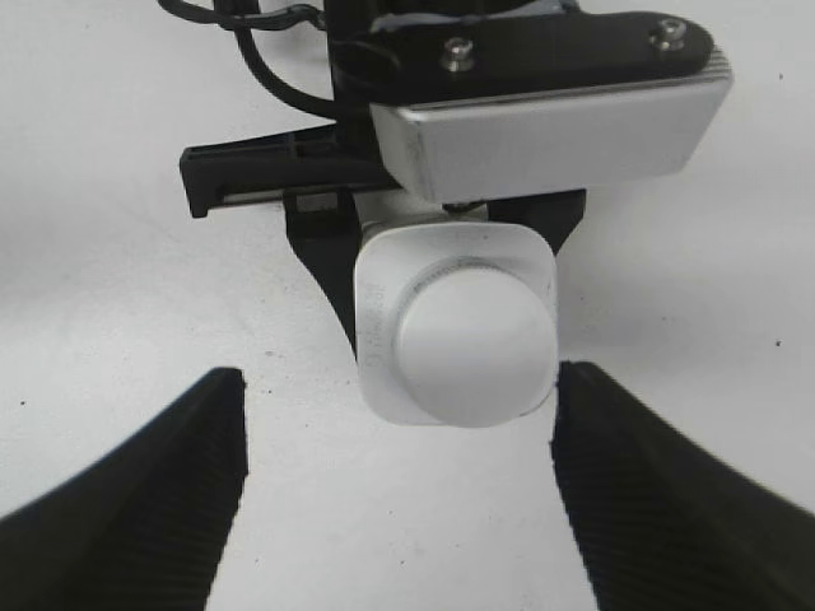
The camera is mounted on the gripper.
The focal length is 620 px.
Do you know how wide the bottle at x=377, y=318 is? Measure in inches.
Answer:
2.2
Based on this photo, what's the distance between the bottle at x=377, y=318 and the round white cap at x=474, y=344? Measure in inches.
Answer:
1.3
